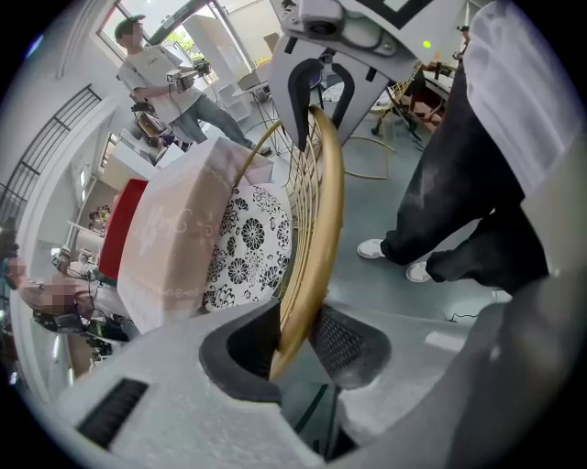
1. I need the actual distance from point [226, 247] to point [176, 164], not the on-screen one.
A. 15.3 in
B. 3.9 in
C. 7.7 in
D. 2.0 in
A
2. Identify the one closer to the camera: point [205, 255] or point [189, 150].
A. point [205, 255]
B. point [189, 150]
A
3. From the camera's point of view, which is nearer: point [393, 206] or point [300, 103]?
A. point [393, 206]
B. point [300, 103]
B
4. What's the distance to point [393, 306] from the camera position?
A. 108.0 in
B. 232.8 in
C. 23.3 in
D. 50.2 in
C
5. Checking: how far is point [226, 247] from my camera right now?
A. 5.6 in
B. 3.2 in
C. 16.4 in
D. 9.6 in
C
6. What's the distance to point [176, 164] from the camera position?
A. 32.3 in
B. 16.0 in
B
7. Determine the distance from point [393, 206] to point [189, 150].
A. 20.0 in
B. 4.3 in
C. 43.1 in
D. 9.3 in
C
